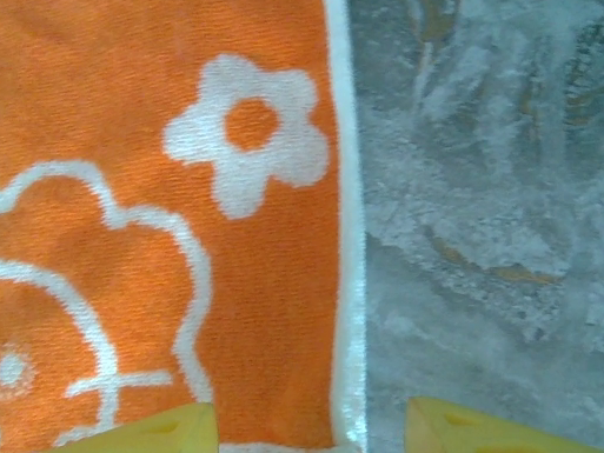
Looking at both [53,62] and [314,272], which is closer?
[314,272]

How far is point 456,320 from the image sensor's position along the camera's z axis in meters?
0.130

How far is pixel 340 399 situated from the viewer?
5.18 inches

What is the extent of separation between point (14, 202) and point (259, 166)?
85 mm

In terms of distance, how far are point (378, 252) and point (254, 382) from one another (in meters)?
0.053

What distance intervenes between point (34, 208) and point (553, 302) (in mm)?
162

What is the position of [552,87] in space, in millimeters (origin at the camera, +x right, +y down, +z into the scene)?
(72, -40, 133)

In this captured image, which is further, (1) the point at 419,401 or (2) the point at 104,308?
(2) the point at 104,308

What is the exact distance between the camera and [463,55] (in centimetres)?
13.9

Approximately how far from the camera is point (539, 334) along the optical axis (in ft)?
0.410

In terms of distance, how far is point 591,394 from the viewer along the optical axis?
0.395ft

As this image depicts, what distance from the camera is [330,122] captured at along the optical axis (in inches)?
5.51

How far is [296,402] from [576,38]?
133 millimetres

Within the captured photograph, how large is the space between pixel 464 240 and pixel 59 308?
12.6cm

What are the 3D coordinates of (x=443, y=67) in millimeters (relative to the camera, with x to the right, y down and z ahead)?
(43, -48, 140)

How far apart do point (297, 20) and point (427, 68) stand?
0.140 ft

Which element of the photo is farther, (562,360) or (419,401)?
(562,360)

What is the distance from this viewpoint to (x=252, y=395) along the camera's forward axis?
0.134 meters

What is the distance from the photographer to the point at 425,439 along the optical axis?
0.078m

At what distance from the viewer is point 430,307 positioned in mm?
132

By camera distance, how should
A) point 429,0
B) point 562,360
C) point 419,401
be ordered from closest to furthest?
point 419,401
point 562,360
point 429,0

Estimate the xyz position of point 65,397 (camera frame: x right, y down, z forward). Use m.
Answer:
(-0.074, 0.053, 0.140)

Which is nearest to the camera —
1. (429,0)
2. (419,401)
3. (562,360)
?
(419,401)
